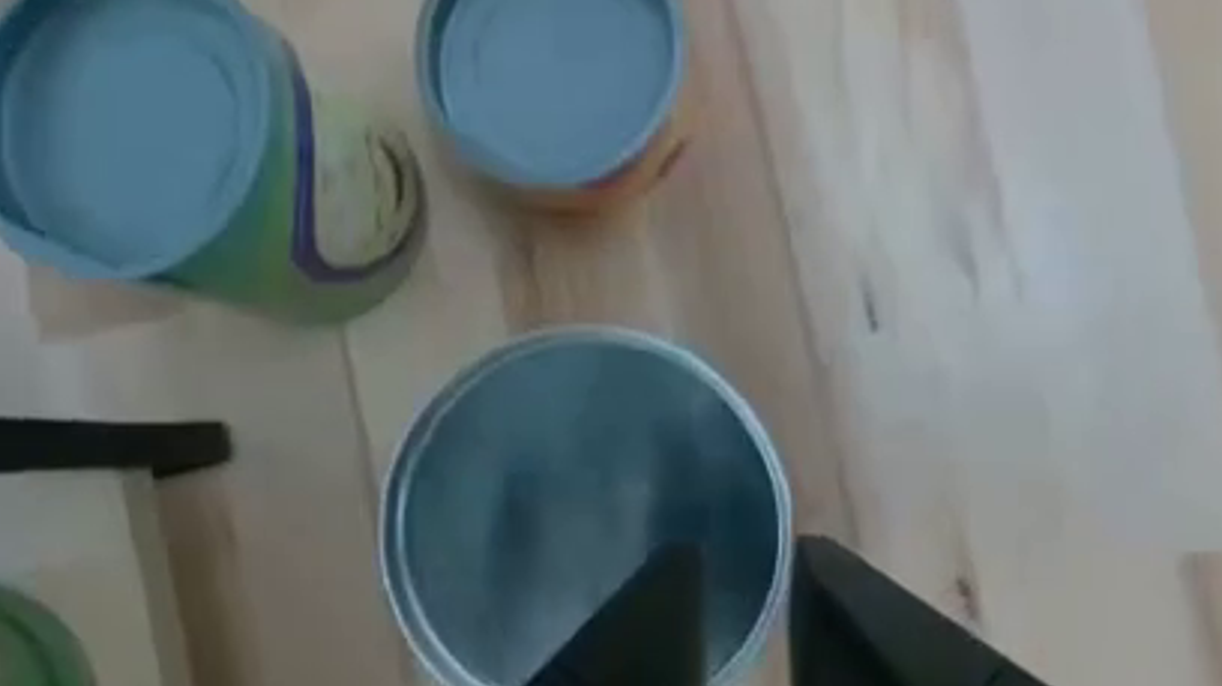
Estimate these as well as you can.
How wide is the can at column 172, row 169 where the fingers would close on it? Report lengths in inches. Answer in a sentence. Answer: Edge to edge, the can at column 172, row 169 spans 2.3 inches.
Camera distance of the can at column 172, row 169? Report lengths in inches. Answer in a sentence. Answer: Looking through the camera, the can at column 172, row 169 is about 7.5 inches away.
